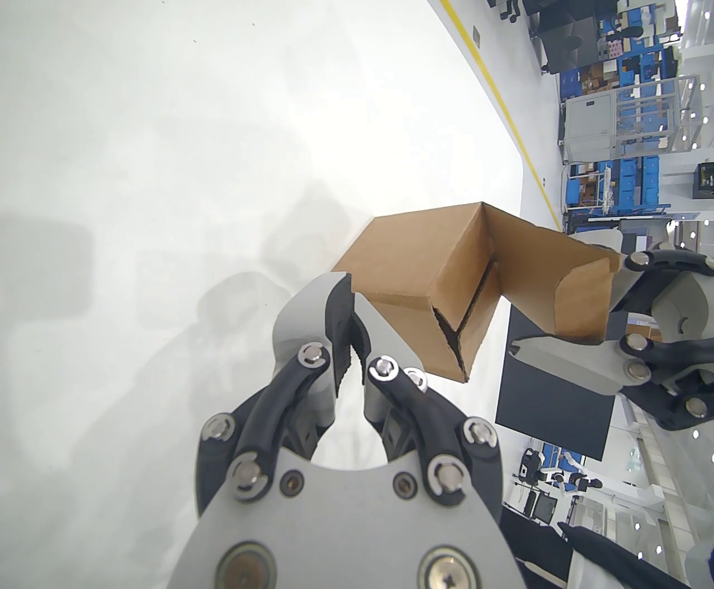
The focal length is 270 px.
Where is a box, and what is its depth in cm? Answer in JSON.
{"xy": [437, 270], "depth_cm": 13.4}
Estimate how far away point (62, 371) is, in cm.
8.9
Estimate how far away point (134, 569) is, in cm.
10.6
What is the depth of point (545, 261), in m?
0.130
